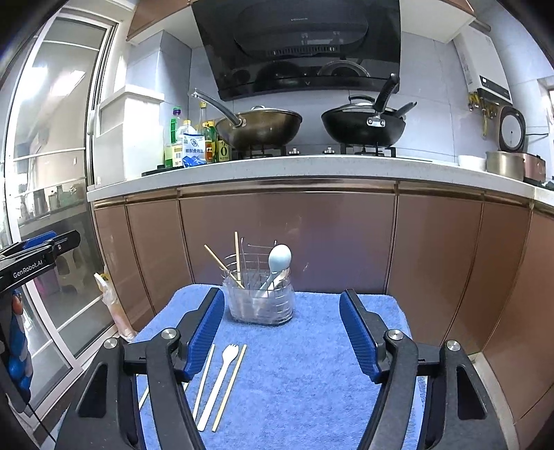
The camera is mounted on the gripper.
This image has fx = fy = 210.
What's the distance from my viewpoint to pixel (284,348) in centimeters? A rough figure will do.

36

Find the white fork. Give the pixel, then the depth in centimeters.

(221,378), 29 cm

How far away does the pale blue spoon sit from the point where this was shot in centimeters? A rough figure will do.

37

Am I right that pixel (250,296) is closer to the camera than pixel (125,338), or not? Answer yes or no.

Yes.

